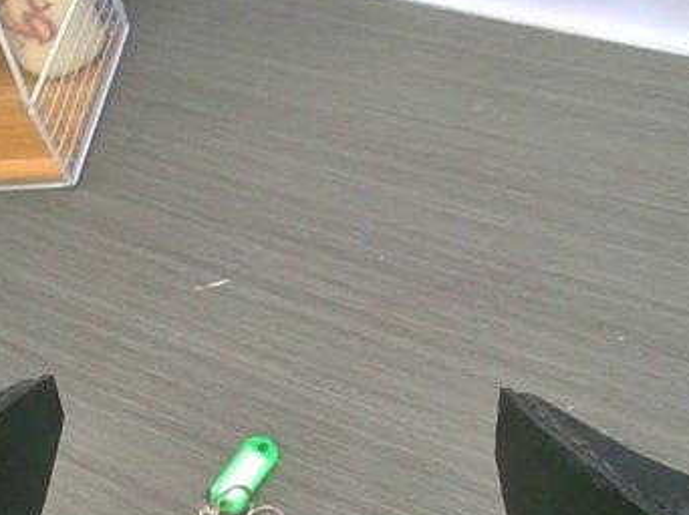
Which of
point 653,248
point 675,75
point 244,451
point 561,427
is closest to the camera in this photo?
point 561,427

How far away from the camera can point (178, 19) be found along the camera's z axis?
2.342 ft

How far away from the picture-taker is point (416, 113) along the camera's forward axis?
0.61m

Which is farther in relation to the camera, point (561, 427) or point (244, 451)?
point (244, 451)

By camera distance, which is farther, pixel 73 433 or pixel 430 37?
pixel 430 37

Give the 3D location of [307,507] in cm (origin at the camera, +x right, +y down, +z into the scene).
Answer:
(-2.0, 13.5, 41.7)

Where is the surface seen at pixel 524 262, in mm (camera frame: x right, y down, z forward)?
(114, 4, 511)

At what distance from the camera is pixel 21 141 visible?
610 millimetres

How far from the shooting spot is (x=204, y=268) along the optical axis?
529mm

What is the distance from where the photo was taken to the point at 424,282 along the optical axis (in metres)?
0.51

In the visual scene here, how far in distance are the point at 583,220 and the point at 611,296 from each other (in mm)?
62

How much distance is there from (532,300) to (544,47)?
0.812 ft

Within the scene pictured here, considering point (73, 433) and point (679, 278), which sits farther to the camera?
point (679, 278)

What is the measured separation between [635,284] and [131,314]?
318 millimetres

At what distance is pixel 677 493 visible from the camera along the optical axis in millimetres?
93

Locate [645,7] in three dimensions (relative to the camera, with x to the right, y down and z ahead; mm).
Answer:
(229, -190, 632)

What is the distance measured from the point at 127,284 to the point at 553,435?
44.4 centimetres

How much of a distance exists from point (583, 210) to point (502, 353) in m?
0.13

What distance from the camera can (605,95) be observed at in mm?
603

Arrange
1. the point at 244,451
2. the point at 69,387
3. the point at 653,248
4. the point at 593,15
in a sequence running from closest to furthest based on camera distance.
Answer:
the point at 244,451
the point at 69,387
the point at 653,248
the point at 593,15

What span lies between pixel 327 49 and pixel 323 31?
0.03 m

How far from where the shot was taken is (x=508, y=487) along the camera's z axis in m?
0.14

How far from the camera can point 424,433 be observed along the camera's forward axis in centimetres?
44.1
